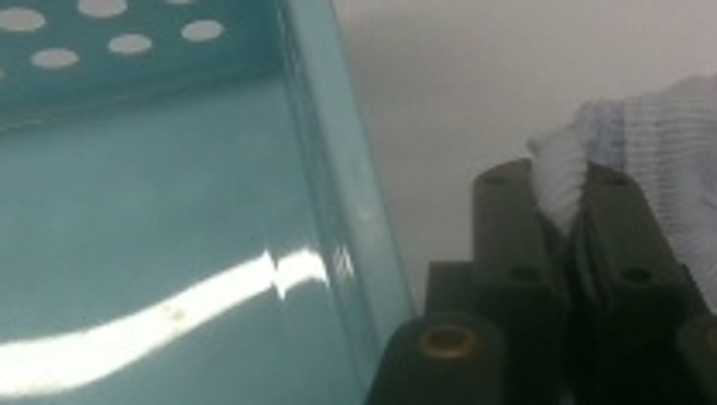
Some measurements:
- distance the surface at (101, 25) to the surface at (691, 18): 0.143 meters
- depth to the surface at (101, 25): 0.151 meters
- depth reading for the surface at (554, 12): 0.188 meters
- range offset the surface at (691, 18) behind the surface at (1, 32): 0.041 meters
